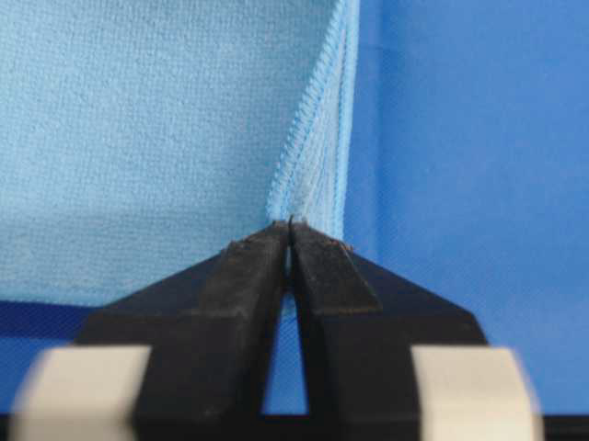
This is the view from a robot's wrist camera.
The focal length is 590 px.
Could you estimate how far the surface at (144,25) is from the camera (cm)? 21.0
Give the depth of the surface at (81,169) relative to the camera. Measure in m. 0.204
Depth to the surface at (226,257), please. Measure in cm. 12.5
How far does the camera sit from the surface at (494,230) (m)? 0.219
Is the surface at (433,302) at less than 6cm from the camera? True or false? false
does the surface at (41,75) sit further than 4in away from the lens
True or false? true
